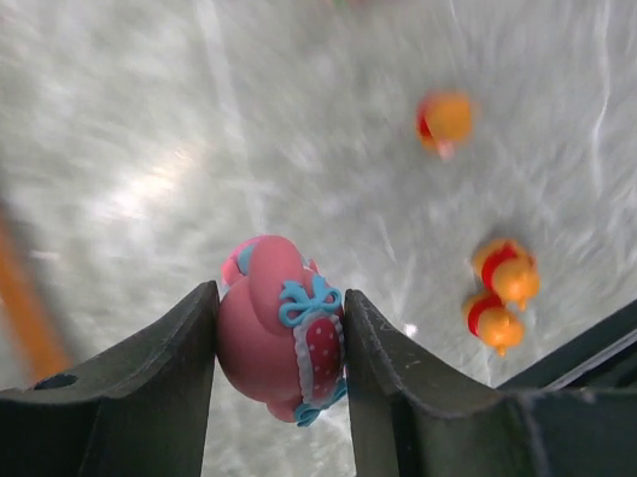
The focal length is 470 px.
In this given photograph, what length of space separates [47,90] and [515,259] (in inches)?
11.67

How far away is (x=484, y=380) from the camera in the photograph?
0.332m

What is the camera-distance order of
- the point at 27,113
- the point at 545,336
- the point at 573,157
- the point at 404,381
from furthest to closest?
the point at 545,336
the point at 573,157
the point at 27,113
the point at 404,381

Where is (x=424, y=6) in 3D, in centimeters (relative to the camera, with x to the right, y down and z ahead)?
(6.2, -13.7, 27.8)

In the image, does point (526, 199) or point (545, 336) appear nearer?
point (526, 199)

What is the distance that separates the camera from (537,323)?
32.4 centimetres

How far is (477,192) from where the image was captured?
11.94 inches

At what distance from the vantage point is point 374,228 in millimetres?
305

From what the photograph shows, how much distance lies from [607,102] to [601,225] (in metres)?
0.078

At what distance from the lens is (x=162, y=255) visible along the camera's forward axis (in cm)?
30.1

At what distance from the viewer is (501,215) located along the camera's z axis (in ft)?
1.007

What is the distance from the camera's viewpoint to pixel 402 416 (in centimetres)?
7.0

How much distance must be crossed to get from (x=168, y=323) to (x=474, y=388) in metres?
0.068

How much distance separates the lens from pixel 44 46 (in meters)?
0.271

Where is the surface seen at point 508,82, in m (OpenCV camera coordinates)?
(0.116, -0.095, 0.290)

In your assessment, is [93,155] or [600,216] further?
[600,216]

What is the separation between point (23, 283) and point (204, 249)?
113 mm

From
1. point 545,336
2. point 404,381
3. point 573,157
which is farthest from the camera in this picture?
point 545,336

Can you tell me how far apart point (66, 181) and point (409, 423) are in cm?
28.6

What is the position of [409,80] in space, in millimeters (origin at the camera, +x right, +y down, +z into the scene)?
(55, -96, 287)

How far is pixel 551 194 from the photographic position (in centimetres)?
30.6

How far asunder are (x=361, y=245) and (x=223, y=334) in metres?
0.180
